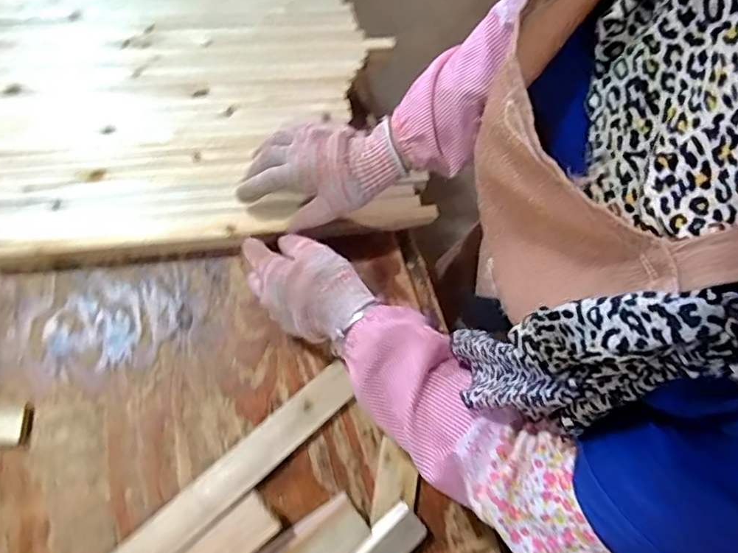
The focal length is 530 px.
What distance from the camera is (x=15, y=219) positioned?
1.743 ft

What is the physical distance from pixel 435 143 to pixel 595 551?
0.34m

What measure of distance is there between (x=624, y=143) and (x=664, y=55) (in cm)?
3.8

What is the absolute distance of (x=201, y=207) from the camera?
567mm

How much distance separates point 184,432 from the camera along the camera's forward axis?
52.8cm

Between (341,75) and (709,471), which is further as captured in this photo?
(341,75)

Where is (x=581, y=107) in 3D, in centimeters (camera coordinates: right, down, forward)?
(10.9, -8.7, 28.4)

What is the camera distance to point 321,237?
615 mm

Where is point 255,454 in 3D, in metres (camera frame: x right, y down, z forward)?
(-0.114, 0.176, 0.513)

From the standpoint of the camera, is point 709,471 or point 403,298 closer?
point 709,471

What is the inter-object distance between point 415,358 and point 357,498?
21.2cm

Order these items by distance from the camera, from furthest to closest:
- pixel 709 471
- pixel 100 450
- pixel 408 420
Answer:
pixel 100 450
pixel 408 420
pixel 709 471

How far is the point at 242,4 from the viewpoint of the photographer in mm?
671

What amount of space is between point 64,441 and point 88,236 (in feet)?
0.69

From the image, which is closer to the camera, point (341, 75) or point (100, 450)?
point (100, 450)

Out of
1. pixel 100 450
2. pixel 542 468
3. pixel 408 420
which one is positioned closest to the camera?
pixel 542 468

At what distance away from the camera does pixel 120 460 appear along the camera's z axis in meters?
0.51

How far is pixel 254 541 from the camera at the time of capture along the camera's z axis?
0.46m

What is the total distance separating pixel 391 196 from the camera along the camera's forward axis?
0.61 meters

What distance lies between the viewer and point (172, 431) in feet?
1.73

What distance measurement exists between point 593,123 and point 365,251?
0.37m

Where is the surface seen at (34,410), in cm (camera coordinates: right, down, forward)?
(-33.9, 13.6, 50.7)

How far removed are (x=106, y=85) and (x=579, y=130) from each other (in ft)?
1.79
